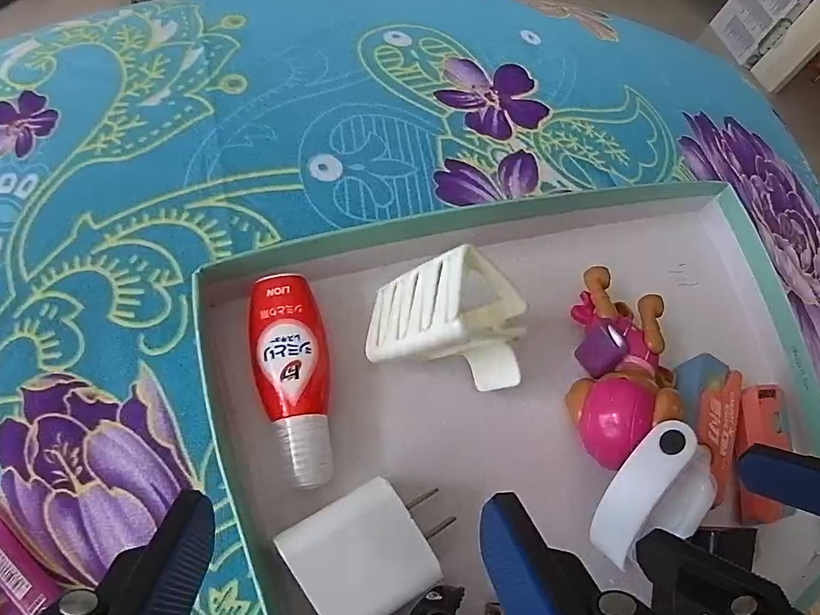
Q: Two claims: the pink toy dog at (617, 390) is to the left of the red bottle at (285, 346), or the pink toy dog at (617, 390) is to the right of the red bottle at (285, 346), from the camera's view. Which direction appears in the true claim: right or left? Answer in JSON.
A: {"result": "right"}
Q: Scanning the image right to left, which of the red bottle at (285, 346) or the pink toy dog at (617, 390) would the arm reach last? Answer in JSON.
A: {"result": "the red bottle"}
